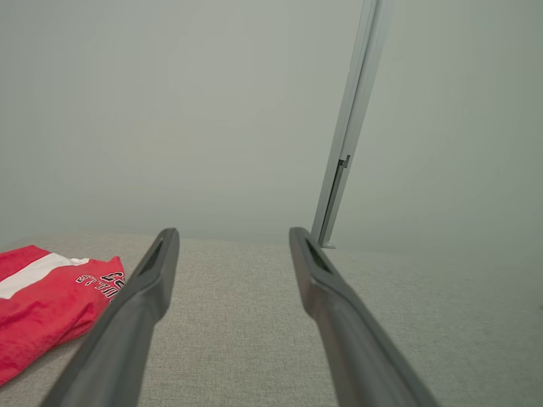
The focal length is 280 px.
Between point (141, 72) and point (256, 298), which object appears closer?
point (256, 298)

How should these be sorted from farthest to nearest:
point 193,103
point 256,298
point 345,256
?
point 193,103
point 345,256
point 256,298

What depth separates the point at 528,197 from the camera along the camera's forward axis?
86.5cm

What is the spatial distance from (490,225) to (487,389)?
764 mm

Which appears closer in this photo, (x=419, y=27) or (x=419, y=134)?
(x=419, y=27)

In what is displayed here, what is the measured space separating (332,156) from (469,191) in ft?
1.377

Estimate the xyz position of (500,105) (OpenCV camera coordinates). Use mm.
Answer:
(592, -253, 761)

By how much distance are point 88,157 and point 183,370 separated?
0.583m

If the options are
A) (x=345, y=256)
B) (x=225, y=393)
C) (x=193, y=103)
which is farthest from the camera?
(x=193, y=103)

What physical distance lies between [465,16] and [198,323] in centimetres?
86.6

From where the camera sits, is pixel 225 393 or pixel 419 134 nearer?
pixel 225 393

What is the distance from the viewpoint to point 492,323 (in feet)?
1.242

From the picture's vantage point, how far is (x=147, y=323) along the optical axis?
72 millimetres

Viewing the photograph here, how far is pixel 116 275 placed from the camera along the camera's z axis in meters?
0.317

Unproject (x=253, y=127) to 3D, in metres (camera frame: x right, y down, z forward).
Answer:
(-0.045, -0.185, 0.676)

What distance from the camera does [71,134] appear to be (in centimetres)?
59.0

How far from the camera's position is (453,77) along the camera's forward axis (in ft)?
2.375

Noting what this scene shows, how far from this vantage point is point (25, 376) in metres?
0.203

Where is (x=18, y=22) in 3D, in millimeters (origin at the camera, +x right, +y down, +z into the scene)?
(-509, -369, 482)

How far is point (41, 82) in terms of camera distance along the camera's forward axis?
1.747 feet

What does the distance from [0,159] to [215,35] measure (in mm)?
579

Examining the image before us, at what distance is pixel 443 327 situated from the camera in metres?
0.352

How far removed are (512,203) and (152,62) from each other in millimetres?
1045
